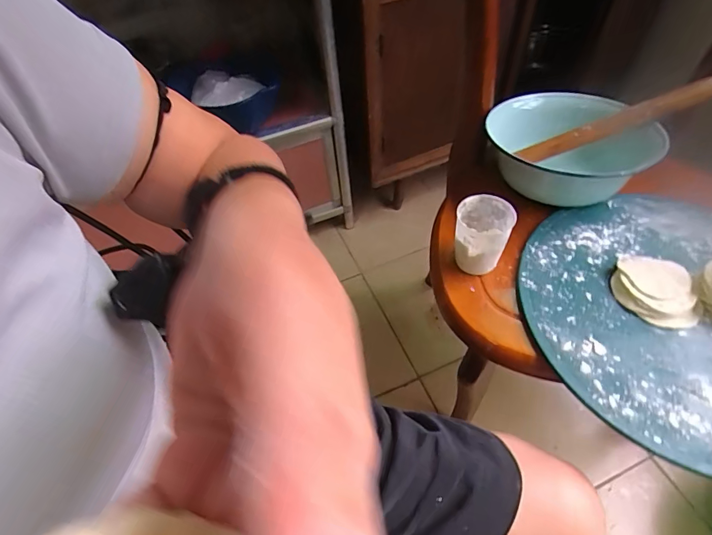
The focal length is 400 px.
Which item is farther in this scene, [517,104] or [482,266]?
[517,104]

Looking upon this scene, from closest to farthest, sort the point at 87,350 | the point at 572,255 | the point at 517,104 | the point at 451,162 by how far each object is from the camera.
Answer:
1. the point at 87,350
2. the point at 572,255
3. the point at 517,104
4. the point at 451,162

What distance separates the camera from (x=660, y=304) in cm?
42.4

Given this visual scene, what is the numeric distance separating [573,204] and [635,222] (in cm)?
7.7

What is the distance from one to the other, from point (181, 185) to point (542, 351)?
369 millimetres

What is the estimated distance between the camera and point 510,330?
44.6cm

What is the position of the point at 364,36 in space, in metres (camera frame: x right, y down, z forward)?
(0.017, -0.467, 0.815)

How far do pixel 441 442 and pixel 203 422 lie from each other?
306 millimetres

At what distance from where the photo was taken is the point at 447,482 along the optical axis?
0.348 meters

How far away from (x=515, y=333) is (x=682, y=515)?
20.87 inches

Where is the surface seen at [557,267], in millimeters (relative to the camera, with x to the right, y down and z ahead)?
(239, 0, 477)

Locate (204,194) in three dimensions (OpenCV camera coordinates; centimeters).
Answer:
(-8.1, -3.9, 21.7)

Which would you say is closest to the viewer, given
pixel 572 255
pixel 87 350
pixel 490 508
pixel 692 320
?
pixel 87 350

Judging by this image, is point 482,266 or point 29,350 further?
point 482,266

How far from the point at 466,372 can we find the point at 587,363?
14.8cm

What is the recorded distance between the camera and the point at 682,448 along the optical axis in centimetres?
34.5

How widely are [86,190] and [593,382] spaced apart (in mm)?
439

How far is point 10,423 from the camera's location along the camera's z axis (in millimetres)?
157

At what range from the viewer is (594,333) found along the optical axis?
423 mm

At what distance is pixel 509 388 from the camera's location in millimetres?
864

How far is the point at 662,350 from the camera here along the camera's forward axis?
0.403 metres

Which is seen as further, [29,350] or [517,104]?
[517,104]

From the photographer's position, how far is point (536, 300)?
44.9 centimetres
